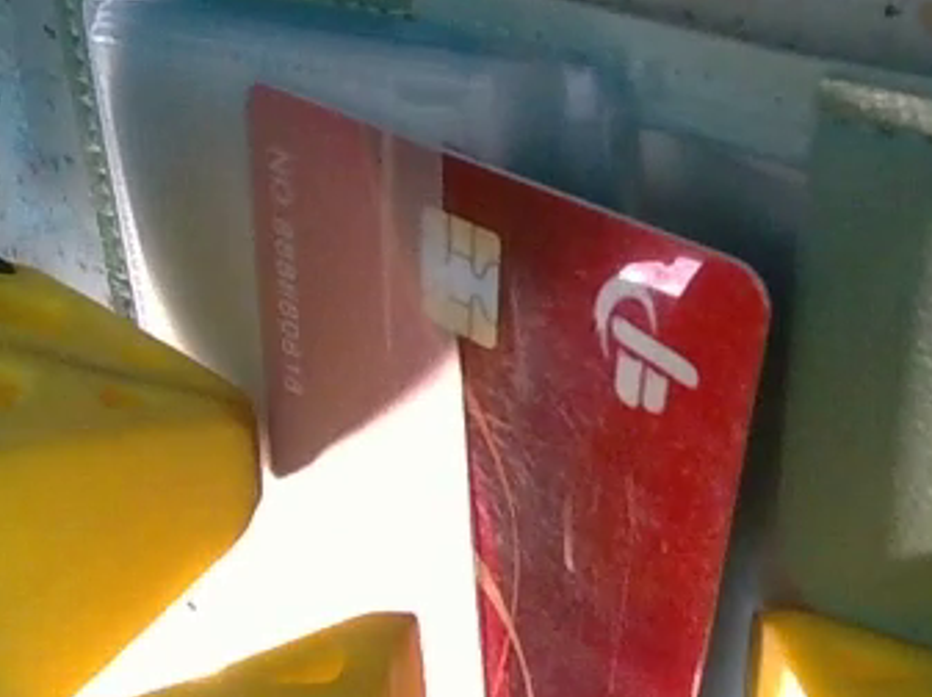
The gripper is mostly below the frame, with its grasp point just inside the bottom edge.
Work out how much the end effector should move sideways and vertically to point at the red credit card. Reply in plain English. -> It needs 0.001 m to the right and 0.031 m up.
